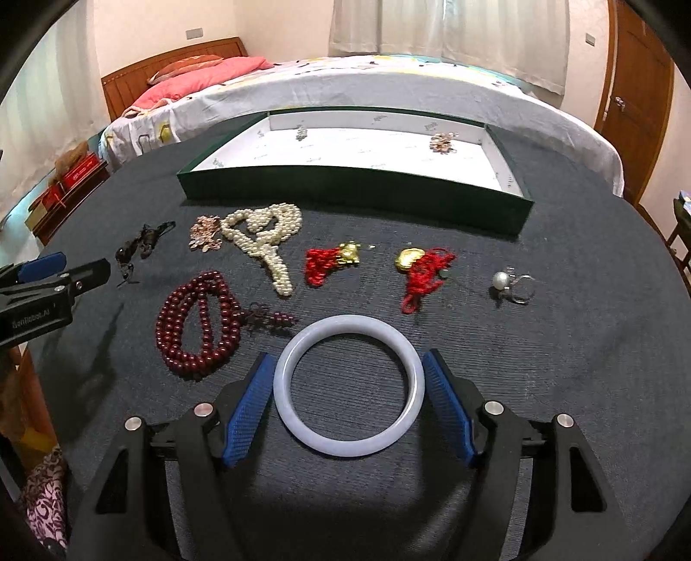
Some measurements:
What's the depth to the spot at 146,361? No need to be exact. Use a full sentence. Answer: The spot at 146,361 lies at roughly 0.13 m from the camera.
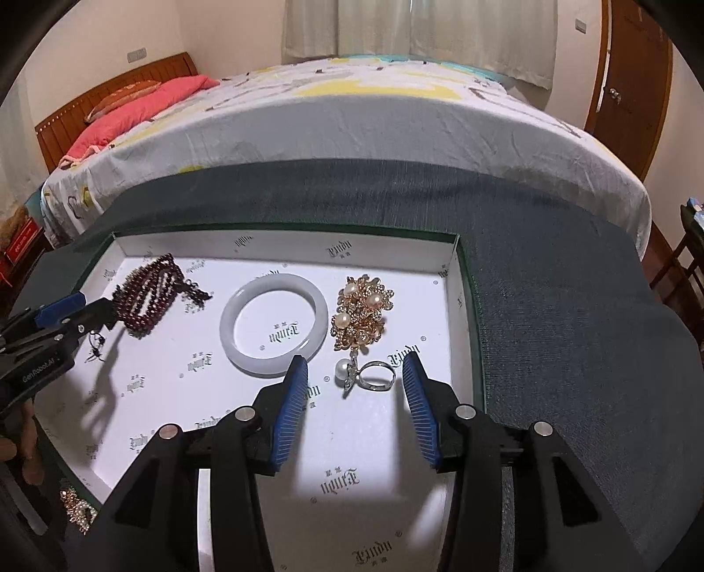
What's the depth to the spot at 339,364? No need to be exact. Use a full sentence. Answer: The spot at 339,364 lies at roughly 0.15 m from the camera.
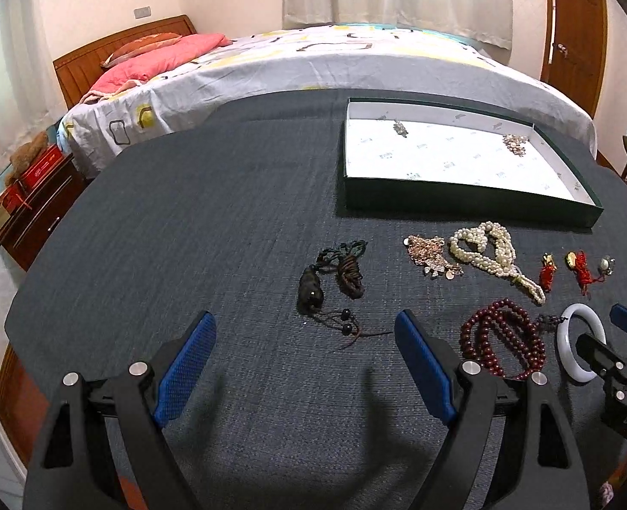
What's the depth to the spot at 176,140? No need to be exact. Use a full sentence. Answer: The spot at 176,140 lies at roughly 0.39 m from the camera.
